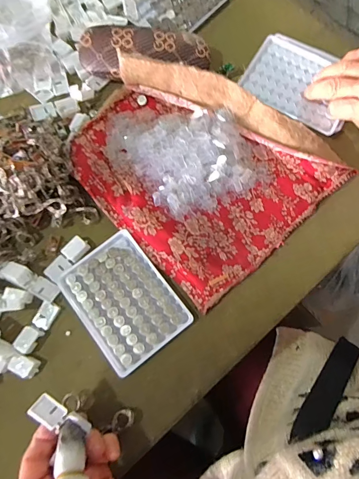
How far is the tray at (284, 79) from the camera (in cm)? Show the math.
Edges: (243, 73), (343, 125)
Actual size ≈ 13.9 cm
Size in pixels = √((343 - 243)² + (125 - 73)²) = 113 px
Focal length ≈ 350 px
Distance = focal length · actual size / size in pixels = 350 · 13.9 / 113 = 43.1 cm
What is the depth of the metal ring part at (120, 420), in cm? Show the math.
Edges: (101, 431), (134, 412)
Actual size ≈ 3.8 cm
Size in pixels = √((134 - 101)² + (431 - 412)²) = 38 px
Distance = focal length · actual size / size in pixels = 350 · 3.8 / 38 = 35.0 cm
